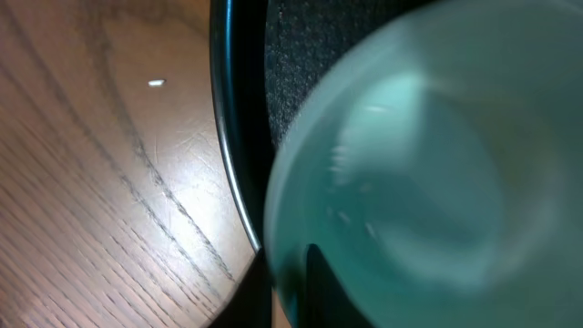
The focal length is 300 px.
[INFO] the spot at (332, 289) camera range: 0.071 meters
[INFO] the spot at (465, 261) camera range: 0.120 meters
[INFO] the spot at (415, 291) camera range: 0.119 meters
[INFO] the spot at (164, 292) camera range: 0.146 meters
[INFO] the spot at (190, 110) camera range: 0.130 meters
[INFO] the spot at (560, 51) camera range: 0.104 meters
